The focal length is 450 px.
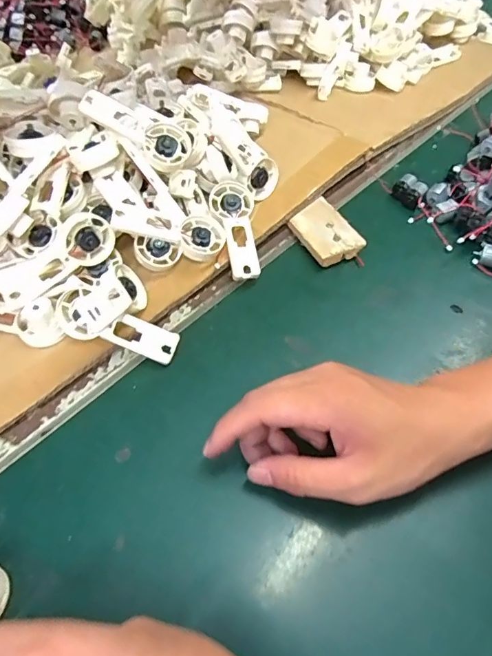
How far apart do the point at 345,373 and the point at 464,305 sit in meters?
0.183

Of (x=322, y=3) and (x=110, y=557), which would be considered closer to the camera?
(x=110, y=557)

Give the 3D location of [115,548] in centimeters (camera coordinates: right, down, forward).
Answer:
(-7.7, 13.2, 27.0)

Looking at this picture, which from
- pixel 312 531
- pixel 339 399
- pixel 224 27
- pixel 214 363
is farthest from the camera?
pixel 224 27

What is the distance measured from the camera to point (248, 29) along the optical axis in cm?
55.6

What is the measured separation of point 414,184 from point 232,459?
337 millimetres

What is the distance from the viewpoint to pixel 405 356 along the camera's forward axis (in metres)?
0.363

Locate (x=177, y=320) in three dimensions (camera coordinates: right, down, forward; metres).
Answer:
(-0.058, -0.006, 0.380)

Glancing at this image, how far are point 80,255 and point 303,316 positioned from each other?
18.8 centimetres

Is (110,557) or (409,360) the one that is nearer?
(110,557)

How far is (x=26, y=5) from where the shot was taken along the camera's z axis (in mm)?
623

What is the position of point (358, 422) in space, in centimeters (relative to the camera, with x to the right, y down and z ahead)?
(6.4, 5.4, 25.8)

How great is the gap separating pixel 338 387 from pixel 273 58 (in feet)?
1.641

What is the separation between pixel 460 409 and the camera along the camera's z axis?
0.909ft

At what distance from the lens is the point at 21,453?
1.022ft

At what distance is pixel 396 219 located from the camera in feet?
1.501

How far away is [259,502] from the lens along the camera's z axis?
0.295m

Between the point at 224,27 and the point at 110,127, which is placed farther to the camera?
the point at 224,27

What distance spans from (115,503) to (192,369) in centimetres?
10.7

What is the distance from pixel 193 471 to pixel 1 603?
0.405 feet

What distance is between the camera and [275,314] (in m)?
0.384

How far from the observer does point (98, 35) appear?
655 millimetres

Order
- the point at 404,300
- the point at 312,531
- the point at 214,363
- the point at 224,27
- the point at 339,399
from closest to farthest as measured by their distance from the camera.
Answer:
the point at 339,399 → the point at 312,531 → the point at 214,363 → the point at 404,300 → the point at 224,27
